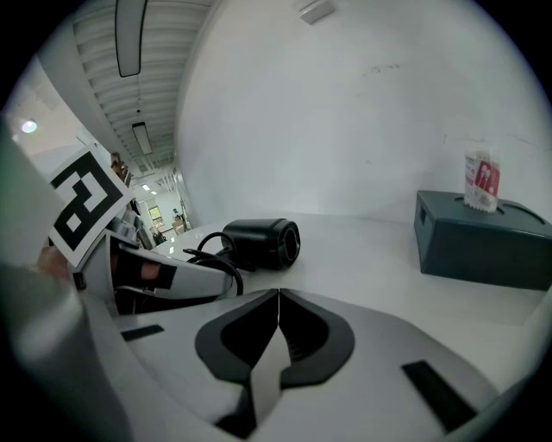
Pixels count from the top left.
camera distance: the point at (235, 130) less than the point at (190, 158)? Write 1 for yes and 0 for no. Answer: 1
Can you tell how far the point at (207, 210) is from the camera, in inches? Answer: 52.3 in.
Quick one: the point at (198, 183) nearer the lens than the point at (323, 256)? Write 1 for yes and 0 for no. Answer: 0
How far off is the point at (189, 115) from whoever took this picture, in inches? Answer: 35.3 in.
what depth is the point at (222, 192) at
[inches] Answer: 32.5 in.
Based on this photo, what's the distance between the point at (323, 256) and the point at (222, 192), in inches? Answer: 31.9 in.
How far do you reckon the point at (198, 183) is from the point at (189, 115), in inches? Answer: 27.8 in.
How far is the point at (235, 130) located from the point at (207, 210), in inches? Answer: 41.4 in.
